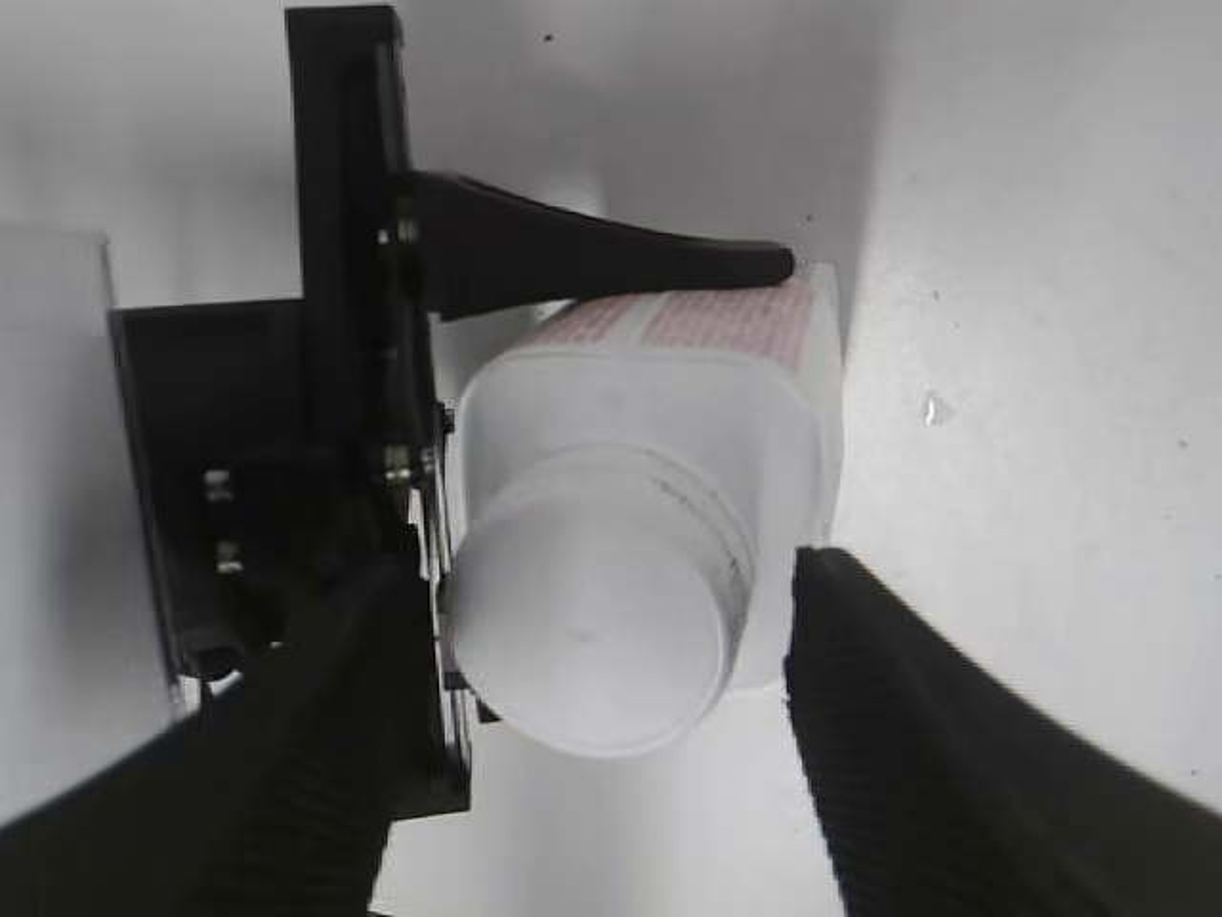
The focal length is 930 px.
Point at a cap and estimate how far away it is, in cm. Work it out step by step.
Location: (594, 631)
Edge pixels: (532, 737), (668, 465)
Size in the image = √((668 - 532)² + (737 - 465)²) = 304 px
Actual size ≈ 3.8 cm
Distance from the camera = focal length · actual size / size in the image = 930 · 3.8 / 304 = 11.6 cm
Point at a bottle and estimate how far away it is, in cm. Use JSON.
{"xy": [650, 442], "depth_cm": 11.8}
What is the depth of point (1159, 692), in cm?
23.0
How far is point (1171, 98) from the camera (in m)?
0.18
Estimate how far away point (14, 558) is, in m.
0.09
